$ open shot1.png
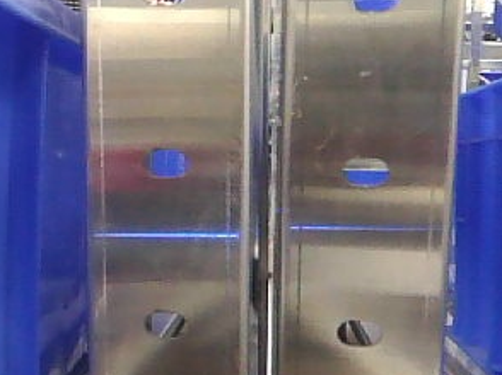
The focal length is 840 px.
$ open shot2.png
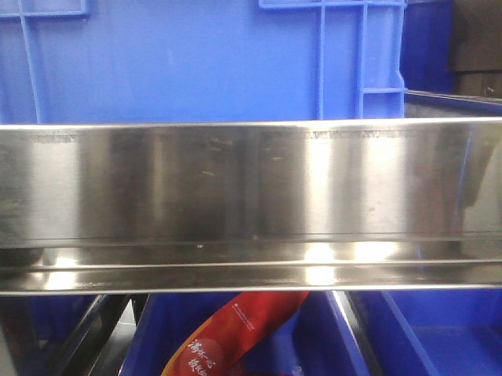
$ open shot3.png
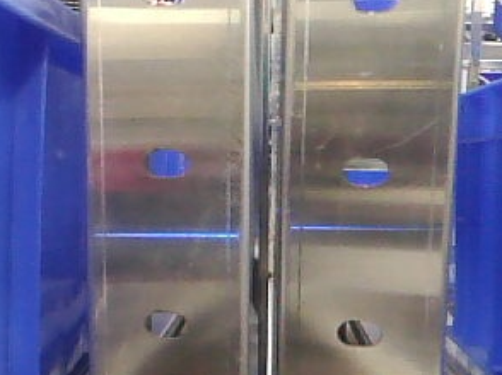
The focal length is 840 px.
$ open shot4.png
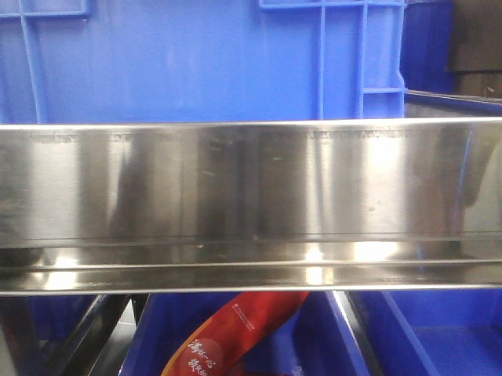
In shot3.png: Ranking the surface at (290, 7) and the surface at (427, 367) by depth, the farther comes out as the surface at (290, 7).
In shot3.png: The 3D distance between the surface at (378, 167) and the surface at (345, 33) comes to 0.03 metres.
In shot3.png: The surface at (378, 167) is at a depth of 0.22 metres.
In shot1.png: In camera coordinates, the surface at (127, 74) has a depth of 0.19 metres.
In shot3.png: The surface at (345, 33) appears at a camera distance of 0.21 metres.
